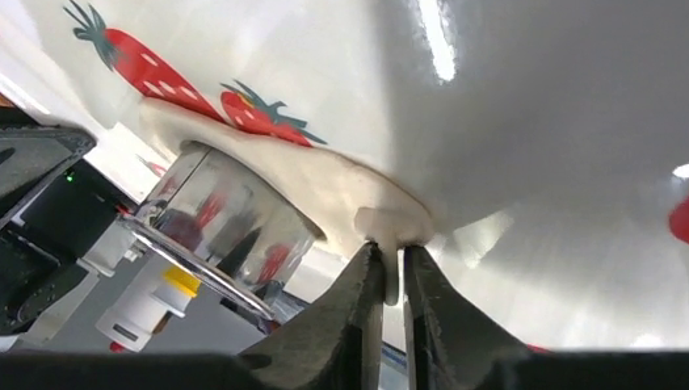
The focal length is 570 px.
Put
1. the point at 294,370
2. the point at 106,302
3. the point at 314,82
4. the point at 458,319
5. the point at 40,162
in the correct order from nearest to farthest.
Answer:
the point at 294,370
the point at 458,319
the point at 314,82
the point at 40,162
the point at 106,302

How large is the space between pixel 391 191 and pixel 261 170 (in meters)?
0.06

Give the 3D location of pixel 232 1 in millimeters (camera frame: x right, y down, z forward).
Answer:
(-20, -36, 106)

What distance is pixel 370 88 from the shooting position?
0.10 m

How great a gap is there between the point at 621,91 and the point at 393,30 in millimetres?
34

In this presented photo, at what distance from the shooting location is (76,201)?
1.672 feet

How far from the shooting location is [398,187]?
13.3cm

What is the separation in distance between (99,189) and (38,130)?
227mm

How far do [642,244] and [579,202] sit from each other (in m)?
0.01

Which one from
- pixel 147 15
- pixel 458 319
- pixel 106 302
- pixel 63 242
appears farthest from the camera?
pixel 106 302

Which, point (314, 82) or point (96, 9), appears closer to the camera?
point (314, 82)

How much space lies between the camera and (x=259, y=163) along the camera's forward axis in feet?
0.56

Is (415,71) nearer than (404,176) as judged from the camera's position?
Yes

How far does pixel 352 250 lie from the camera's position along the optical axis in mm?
189

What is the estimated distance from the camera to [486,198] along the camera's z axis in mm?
110

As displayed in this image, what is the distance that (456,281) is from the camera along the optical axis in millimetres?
165

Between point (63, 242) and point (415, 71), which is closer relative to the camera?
point (415, 71)

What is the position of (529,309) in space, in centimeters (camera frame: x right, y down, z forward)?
(5.0, 3.1, 14.9)

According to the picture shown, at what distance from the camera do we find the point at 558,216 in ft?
0.32

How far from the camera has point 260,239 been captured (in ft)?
0.61

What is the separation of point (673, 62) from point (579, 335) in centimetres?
10.2

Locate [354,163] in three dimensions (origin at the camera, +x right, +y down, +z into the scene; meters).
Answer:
(0.003, -0.008, 0.137)

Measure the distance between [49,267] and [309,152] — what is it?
0.42m
